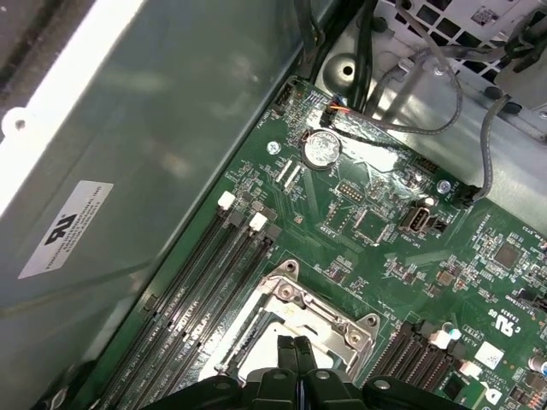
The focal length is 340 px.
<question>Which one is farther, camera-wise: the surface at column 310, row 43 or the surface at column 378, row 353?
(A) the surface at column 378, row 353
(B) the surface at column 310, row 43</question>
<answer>(A) the surface at column 378, row 353</answer>
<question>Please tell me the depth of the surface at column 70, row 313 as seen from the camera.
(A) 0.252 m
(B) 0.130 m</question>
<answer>(B) 0.130 m</answer>
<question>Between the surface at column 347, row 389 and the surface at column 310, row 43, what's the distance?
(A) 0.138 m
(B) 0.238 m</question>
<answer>(A) 0.138 m</answer>
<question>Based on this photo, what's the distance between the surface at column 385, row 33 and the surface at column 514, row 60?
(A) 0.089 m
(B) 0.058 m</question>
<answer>(A) 0.089 m</answer>
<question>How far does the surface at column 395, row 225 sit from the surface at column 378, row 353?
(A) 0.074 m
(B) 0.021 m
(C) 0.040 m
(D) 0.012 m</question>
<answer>(A) 0.074 m</answer>
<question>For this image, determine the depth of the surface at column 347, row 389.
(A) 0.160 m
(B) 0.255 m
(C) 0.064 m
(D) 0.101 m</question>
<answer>(D) 0.101 m</answer>
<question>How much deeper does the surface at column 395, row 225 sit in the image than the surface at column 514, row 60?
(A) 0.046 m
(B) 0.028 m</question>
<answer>(A) 0.046 m</answer>
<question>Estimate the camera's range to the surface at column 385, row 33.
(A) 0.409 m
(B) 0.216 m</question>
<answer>(B) 0.216 m</answer>
